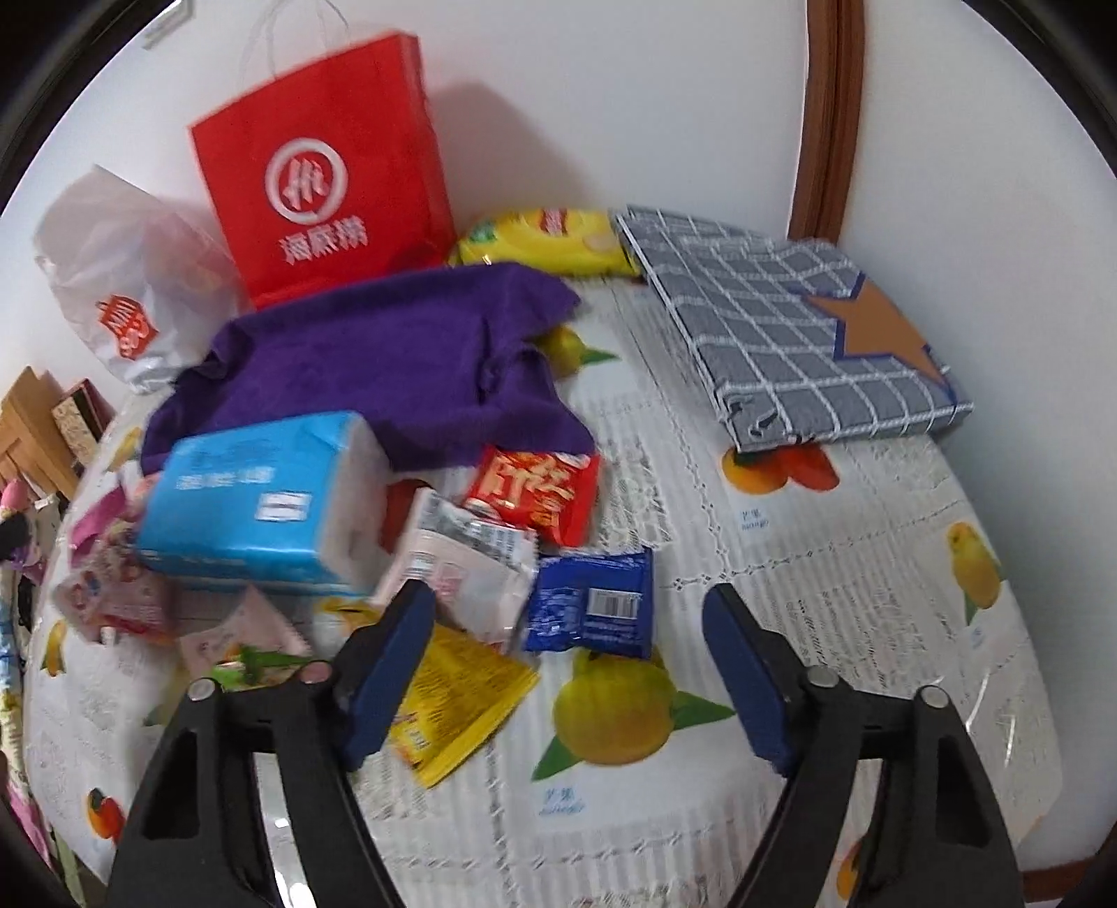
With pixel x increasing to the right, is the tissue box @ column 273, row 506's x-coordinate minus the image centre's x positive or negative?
negative
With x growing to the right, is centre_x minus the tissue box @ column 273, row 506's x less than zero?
no
